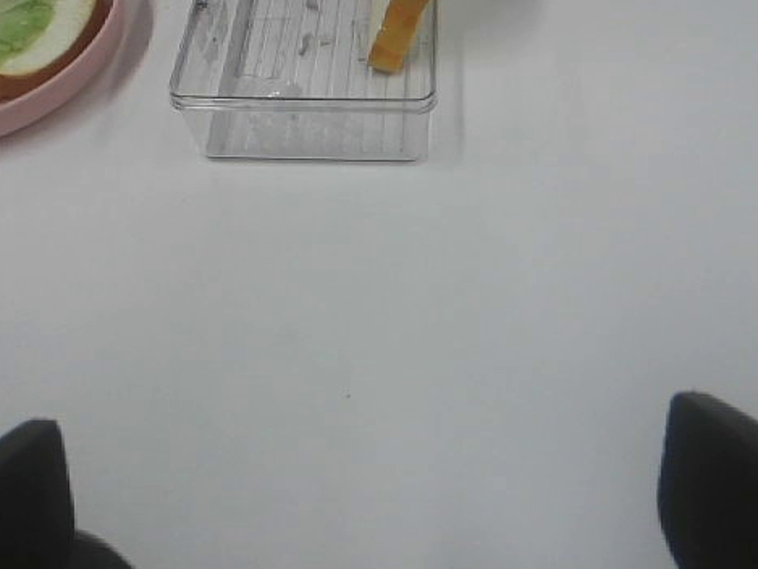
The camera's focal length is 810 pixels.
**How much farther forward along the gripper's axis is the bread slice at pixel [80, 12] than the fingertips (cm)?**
Roughly 38.3 cm

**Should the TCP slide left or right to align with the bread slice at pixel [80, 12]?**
Left

